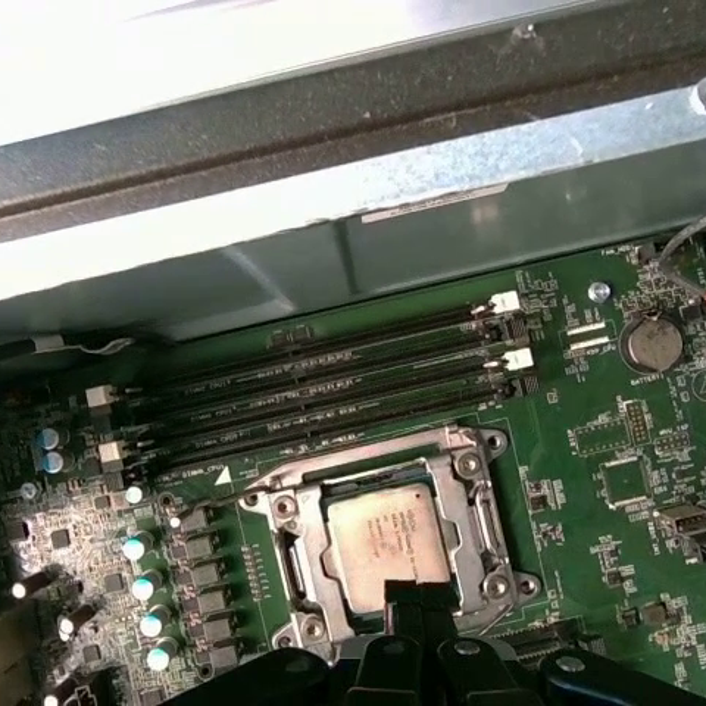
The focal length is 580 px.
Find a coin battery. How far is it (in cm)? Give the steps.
Pixel: (650, 346)
Edges: (622, 344), (683, 344)
Apparent span = 683 - 622 = 61 px
Real span ~ 2.2 cm
Depth = focal length * real span / apparent span = 580 * 2.2 / 61 = 20.9 cm
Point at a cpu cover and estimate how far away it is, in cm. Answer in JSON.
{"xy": [481, 518], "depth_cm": 21.3}
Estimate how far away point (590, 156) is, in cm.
7.3
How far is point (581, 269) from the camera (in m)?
0.22
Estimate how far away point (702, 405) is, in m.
0.22
